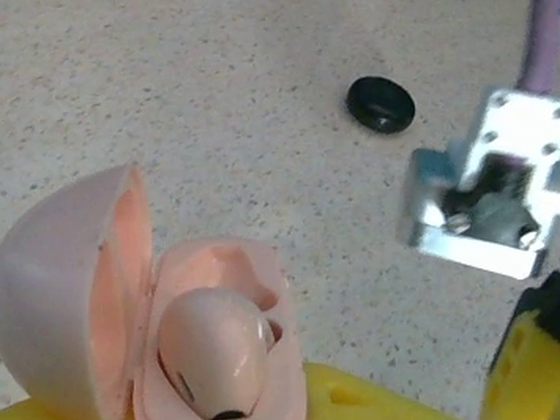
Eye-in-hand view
If the seated earbud @ <216, 338> is struck on the side facing away from the black puck, which way does it get knocked from the camera's view, right or left? right
For a time-of-flight sensor at the lens, would the seated earbud @ <216, 338> or the black puck return its echo later? Answer the seated earbud @ <216, 338> or the black puck. the black puck
If a spotlight crossed the photo starting at the left edge, would it light the black puck after or before lighting the centre? after
Which is more likely to get stuck when fed through a small hole, the black puck or the seated earbud @ <216, 338>? the black puck
Where, left or right, would the pink charging case @ <76, 299> be in a top-bottom flipped copy of the picture? left
In image coordinates where y increases downward, which object has the bigger y value: the black puck or the seated earbud @ <216, 338>? the seated earbud
